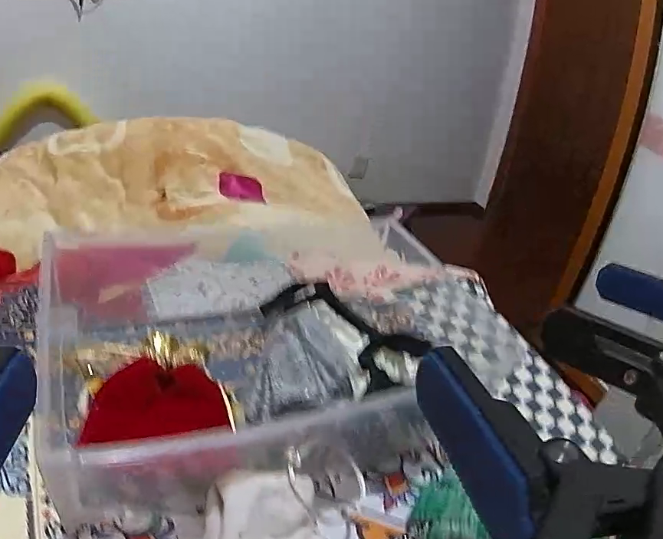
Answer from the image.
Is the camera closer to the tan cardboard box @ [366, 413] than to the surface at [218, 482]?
not in the image

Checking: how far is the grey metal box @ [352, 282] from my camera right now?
not visible

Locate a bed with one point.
[494, 336]

